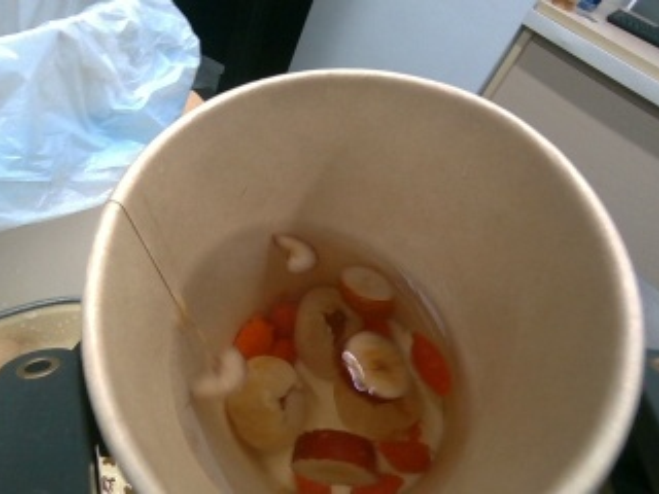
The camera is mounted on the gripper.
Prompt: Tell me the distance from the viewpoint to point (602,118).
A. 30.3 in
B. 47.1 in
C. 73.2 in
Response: B. 47.1 in

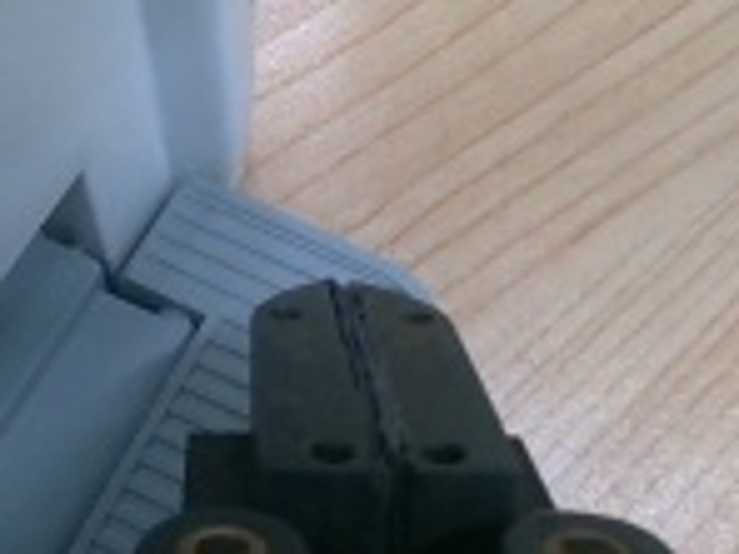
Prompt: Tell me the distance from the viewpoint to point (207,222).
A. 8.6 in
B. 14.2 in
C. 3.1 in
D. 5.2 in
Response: D. 5.2 in

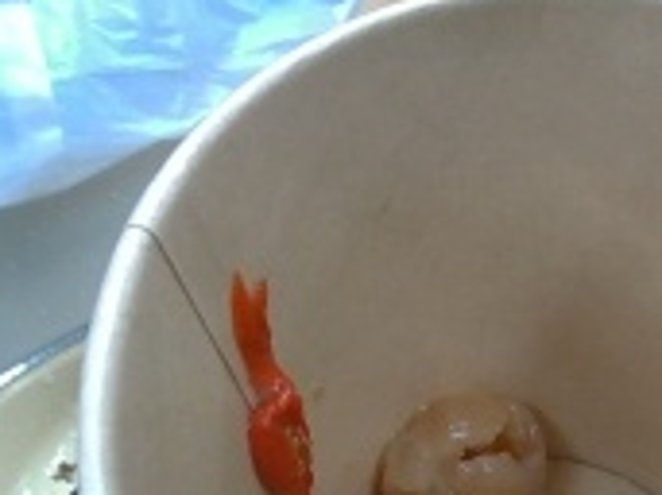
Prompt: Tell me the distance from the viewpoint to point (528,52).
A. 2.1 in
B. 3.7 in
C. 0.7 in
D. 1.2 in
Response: B. 3.7 in

